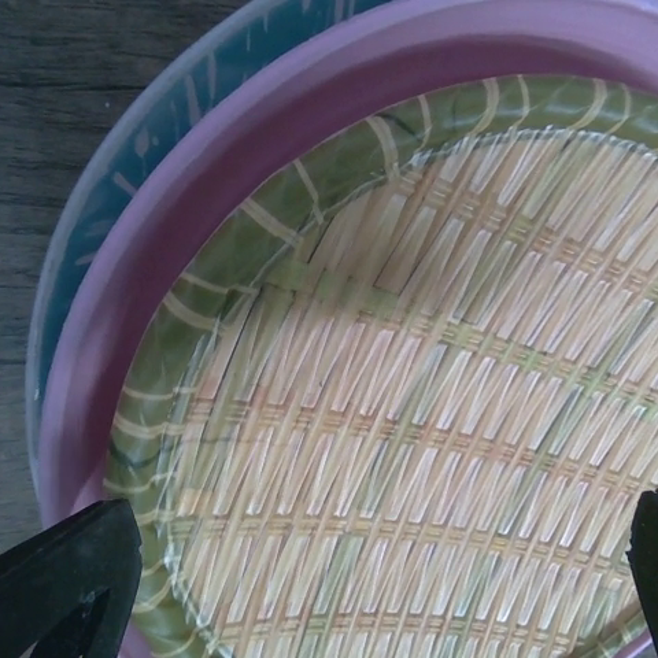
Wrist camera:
After a horizontal flip of this frame, like a selfie preview, where would the woven plate at (x=502, y=314) appear: left or right?
=> Left
If this image were split down the middle into two tiles, which tile would hold the part of the woven plate at (x=502, y=314), right or left?
=> Right
